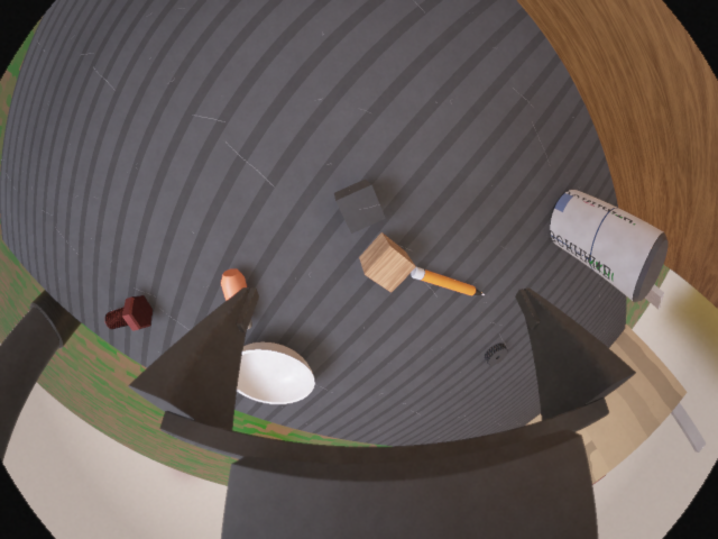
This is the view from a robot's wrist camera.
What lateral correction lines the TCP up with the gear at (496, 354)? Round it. 16 cm right
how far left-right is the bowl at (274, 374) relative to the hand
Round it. 11 cm left
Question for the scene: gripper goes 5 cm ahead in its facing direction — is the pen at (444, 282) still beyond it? yes
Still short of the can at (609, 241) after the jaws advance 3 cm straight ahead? yes
